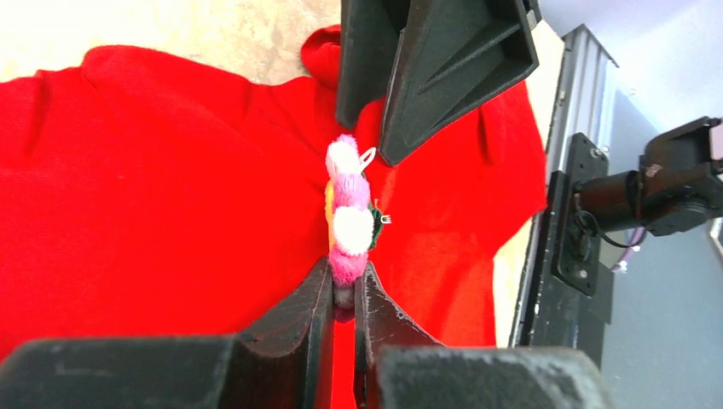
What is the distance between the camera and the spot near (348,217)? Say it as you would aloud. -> Eleven centimetres.
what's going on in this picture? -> a dark gripper is holding a fuzzy pink, white and purple object over a red cloth, with another black gripper reaching in from the top.
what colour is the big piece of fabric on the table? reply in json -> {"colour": "red"}
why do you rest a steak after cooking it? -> so it keeps more of its juices
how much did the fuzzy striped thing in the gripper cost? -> can't tell from the photo
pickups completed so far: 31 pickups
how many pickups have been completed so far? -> 31 pickups
